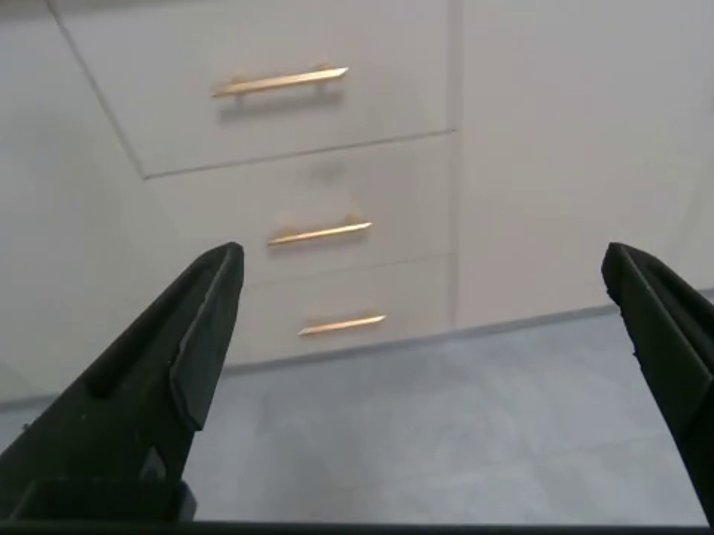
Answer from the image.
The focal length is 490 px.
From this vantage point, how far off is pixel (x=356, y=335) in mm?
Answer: 927 mm
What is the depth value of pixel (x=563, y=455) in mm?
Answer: 834 mm
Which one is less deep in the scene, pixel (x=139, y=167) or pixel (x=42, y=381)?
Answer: pixel (x=139, y=167)
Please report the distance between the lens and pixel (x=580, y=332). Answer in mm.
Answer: 997 mm
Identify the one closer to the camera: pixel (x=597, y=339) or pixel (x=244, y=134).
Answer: pixel (x=244, y=134)
